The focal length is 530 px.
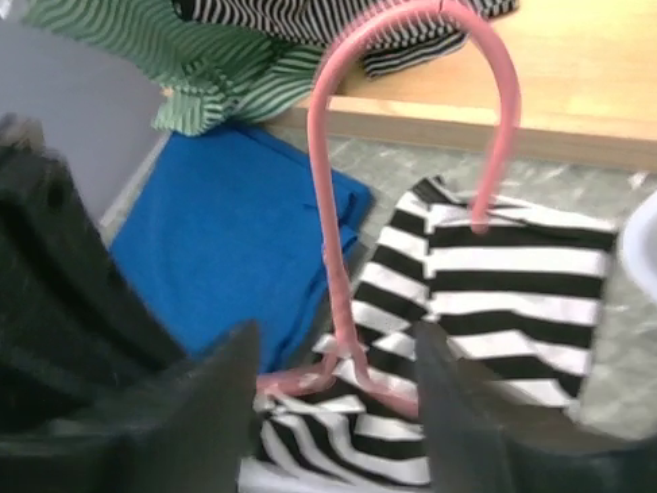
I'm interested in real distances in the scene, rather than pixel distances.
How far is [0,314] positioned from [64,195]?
3.7 cm

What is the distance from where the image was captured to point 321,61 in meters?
0.579

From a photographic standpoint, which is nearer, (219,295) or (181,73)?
(219,295)

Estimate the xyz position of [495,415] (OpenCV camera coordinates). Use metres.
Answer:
(0.026, 0.026, 0.079)

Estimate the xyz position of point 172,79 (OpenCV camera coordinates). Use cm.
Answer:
(-16.6, -17.8, 57.7)

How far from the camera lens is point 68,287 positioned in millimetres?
153

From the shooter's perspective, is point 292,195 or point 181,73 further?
point 181,73

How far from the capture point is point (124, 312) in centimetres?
17.1

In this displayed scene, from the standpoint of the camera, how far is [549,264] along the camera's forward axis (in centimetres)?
41.7

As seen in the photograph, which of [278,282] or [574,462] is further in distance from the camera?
[278,282]

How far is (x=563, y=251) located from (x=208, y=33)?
0.396 meters

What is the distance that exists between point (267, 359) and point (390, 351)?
0.363 ft

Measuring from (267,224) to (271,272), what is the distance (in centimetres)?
5.1

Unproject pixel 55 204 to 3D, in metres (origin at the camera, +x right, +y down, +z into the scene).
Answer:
(-0.076, -0.012, 0.151)

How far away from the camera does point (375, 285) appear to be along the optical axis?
47.2cm

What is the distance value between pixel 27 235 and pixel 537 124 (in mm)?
394

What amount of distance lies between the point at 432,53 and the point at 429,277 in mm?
248

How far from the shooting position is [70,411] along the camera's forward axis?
15.4 centimetres

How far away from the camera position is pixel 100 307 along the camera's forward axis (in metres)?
0.162

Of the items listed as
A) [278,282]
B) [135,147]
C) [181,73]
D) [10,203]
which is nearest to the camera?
[10,203]

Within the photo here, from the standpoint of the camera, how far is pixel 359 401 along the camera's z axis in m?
0.451

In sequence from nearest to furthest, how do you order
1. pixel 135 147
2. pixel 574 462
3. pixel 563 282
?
pixel 574 462 < pixel 563 282 < pixel 135 147

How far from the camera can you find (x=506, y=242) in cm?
43.4
